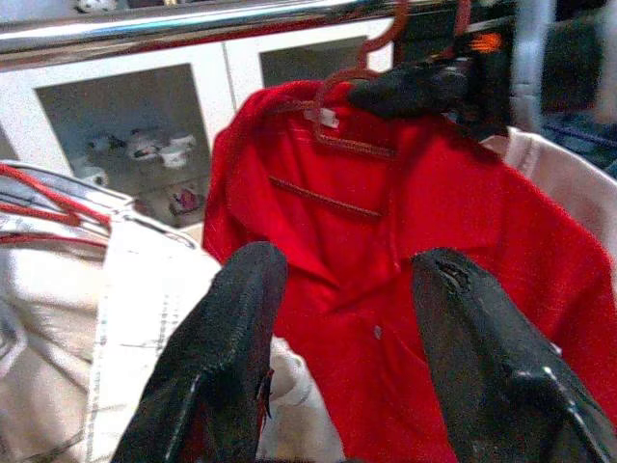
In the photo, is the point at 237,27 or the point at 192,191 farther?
the point at 192,191

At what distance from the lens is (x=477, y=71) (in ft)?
0.74

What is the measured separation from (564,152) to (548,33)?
0.426 feet

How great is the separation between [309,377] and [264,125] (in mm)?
216

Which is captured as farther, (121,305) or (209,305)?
(121,305)

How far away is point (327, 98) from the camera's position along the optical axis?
0.31m

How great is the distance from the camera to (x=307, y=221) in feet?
1.23

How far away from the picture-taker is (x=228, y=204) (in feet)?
1.24

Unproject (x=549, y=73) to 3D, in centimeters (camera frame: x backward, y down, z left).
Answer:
(-21.1, -8.7, -12.9)

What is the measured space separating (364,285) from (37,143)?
0.57 metres

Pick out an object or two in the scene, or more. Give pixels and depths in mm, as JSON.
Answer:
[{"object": "red shirt", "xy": [326, 119], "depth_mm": 318}]

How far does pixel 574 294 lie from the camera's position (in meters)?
0.23

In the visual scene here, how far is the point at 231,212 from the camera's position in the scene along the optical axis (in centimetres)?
37.8

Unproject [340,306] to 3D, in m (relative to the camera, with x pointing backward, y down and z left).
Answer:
(-0.389, 0.071, -0.028)

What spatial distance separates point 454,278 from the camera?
0.263ft

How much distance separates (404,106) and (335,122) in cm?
7.2

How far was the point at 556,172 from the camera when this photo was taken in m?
0.31

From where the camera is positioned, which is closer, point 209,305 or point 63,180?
point 209,305
